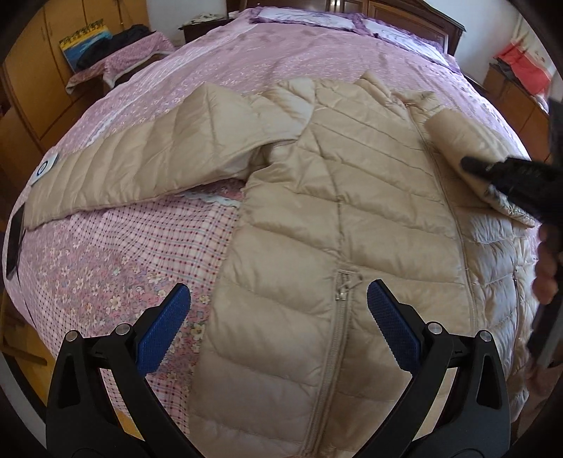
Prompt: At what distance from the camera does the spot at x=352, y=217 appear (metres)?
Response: 0.172m

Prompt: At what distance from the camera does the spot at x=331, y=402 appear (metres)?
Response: 0.107m

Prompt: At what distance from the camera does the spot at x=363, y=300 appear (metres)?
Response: 0.143m

